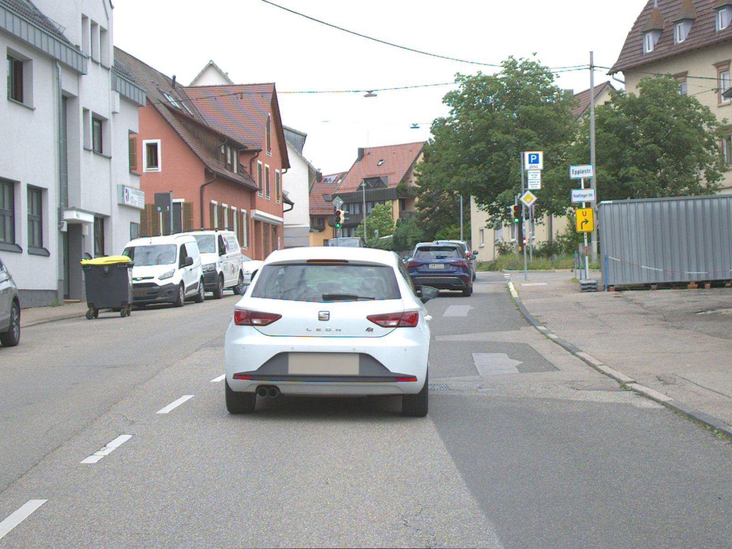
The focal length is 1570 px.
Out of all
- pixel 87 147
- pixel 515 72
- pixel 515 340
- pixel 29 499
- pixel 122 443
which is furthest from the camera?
pixel 515 72

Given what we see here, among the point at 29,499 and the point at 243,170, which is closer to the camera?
the point at 29,499

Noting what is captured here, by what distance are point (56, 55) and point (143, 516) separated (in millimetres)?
34737

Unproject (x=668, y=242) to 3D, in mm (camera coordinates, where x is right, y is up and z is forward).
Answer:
(7352, 768, 38123)

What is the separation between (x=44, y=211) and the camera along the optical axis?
41177 millimetres

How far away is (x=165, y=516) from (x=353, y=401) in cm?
399

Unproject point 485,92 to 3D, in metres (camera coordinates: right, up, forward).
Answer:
(6.10, 9.22, 79.84)

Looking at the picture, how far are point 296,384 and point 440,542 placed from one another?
443cm

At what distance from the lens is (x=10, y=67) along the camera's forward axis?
3791 centimetres

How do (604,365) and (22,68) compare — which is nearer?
(604,365)

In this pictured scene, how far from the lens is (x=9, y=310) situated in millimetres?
22597

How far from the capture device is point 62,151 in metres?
42.2

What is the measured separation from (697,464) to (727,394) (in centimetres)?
405

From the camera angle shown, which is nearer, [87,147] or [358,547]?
[358,547]

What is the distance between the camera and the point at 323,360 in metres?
12.3

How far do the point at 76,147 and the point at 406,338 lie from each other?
105 ft

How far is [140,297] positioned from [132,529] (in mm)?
26144

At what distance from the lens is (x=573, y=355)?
20825 mm

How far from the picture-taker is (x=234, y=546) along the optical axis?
7.83m

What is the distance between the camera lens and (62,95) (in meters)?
42.3

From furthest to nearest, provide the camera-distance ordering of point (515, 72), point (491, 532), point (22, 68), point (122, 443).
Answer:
point (515, 72) → point (22, 68) → point (122, 443) → point (491, 532)

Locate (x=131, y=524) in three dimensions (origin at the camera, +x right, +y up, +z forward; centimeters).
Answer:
(-125, -132, 836)

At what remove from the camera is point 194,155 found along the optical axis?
6422 cm
